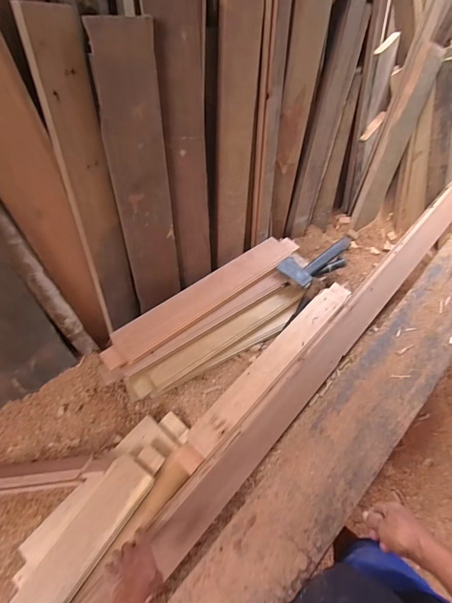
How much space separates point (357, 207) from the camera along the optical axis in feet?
4.67

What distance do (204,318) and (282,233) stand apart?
540mm

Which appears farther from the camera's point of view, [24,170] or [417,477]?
[417,477]

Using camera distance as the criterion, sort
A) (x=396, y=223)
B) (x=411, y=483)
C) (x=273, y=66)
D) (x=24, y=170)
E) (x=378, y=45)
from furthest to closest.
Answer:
(x=396, y=223) > (x=411, y=483) > (x=378, y=45) > (x=273, y=66) > (x=24, y=170)

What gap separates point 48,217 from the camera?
0.72 m

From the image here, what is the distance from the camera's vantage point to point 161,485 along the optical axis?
818 mm

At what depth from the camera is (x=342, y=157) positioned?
4.061 ft

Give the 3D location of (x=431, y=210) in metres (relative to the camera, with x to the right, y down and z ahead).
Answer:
(0.775, -0.345, 1.242)

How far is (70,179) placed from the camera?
26.88 inches

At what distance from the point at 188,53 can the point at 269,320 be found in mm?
711

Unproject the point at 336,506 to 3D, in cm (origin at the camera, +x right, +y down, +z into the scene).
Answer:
(23.4, 43.2, 69.6)

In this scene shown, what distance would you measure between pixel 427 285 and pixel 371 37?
79.1 cm

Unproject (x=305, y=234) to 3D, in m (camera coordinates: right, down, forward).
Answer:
(0.324, -0.274, 1.342)

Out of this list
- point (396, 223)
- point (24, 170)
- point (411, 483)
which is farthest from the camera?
point (396, 223)

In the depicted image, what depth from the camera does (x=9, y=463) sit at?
2.798 feet

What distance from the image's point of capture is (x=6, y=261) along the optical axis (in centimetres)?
69.2

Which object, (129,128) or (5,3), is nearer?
(5,3)

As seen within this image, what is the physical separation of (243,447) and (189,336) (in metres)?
0.32

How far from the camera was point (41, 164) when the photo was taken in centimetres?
65.8

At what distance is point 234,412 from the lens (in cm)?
85.0

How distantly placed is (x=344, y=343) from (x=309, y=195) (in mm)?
590

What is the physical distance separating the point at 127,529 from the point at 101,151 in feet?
2.88

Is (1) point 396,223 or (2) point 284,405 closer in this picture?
(2) point 284,405
